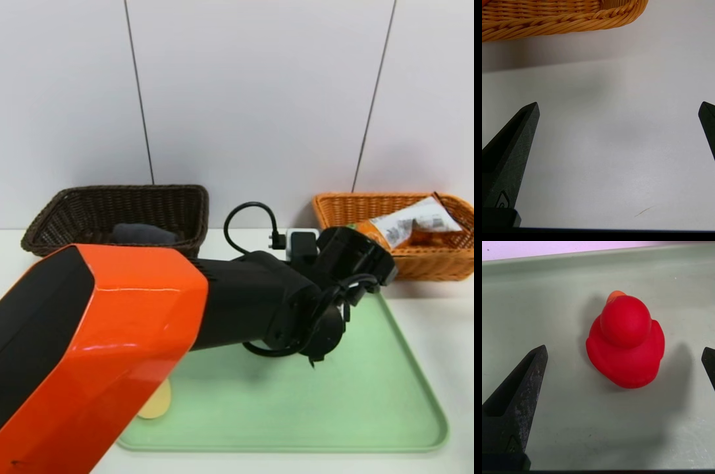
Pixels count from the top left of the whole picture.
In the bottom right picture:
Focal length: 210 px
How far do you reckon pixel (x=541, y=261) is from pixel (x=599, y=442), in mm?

129mm

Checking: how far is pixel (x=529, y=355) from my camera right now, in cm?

10.8cm

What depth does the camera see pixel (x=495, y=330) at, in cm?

14.4cm

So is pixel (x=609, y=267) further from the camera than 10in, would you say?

Nope

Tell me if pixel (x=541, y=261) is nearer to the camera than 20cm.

Yep

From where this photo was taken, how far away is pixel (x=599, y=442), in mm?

133mm

